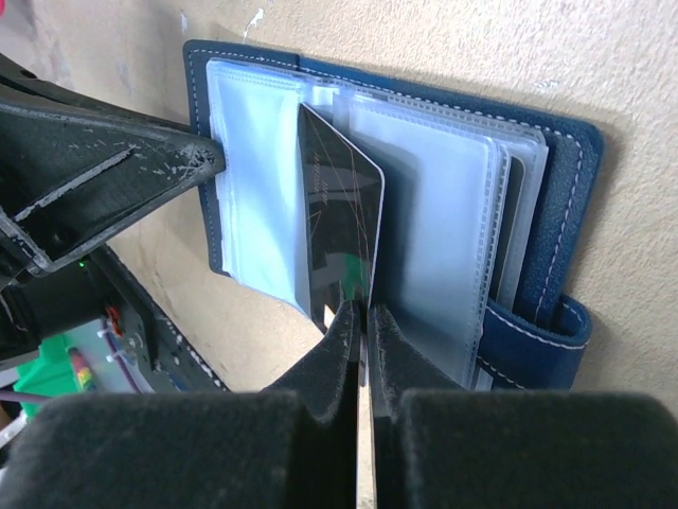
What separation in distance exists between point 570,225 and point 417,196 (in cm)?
4.1

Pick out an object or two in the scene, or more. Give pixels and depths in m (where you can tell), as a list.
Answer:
- clear inner pockets (442,228)
- black credit card (341,222): 0.149 m

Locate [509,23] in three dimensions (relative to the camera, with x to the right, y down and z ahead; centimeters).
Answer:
(3.8, -5.1, 10.0)

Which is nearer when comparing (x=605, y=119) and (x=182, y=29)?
(x=605, y=119)

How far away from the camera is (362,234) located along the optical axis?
0.465 ft

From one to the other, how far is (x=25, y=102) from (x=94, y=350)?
0.512 metres

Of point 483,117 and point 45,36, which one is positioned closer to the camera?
point 483,117

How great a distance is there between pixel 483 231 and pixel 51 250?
0.549ft

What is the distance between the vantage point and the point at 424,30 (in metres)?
0.116

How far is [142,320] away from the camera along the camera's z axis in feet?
1.244

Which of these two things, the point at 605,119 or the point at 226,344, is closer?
the point at 605,119

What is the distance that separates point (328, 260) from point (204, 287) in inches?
5.88

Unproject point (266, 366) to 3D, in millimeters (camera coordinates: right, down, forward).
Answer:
(-41, 63, 263)

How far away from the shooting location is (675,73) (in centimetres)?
8.0

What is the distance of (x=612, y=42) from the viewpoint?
8.6 centimetres

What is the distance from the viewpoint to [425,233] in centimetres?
12.9

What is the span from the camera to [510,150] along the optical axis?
102 mm

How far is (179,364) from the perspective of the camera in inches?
14.68
